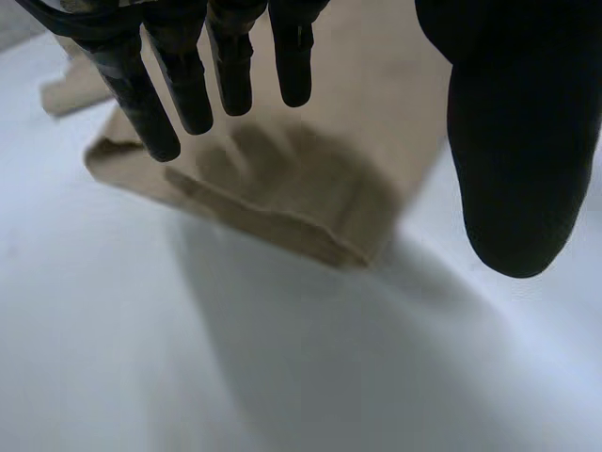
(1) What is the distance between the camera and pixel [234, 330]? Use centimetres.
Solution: about 32.4 cm
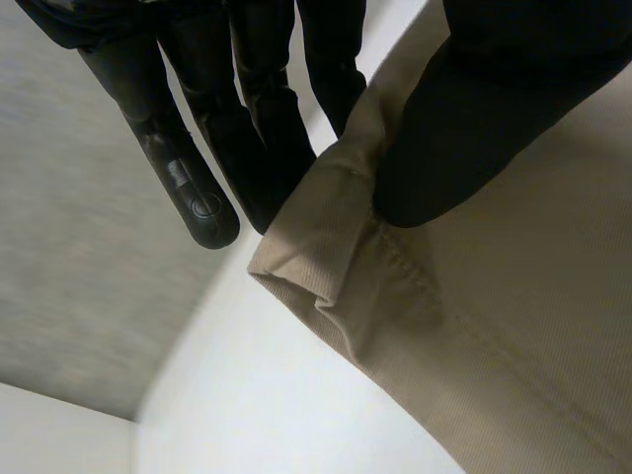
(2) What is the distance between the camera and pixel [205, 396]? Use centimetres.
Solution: about 50.8 cm
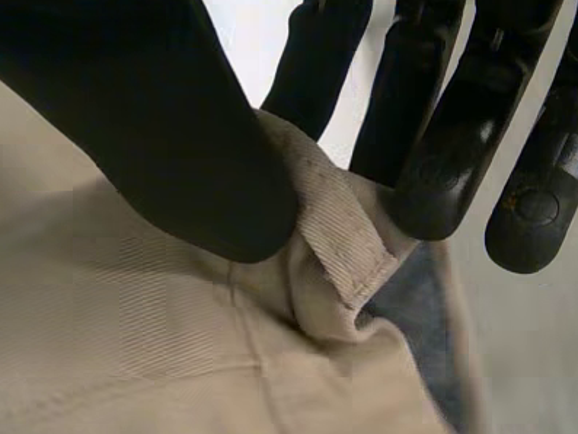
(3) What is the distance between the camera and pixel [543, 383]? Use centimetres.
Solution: about 56.4 cm
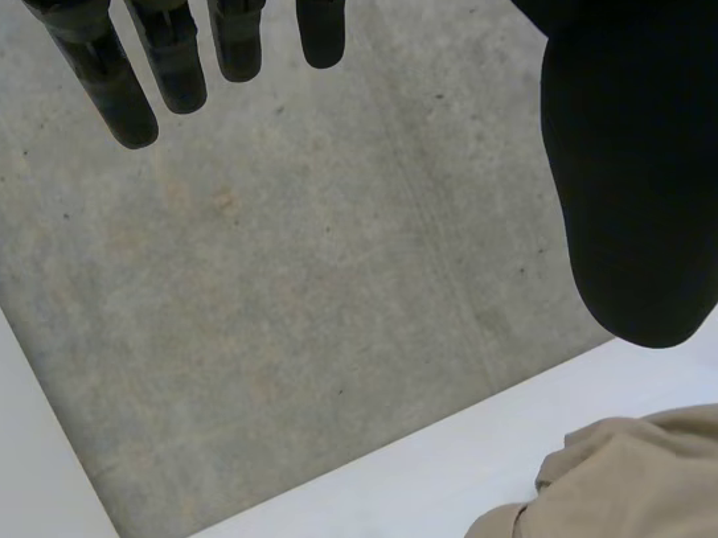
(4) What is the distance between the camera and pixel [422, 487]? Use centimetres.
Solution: about 61.9 cm
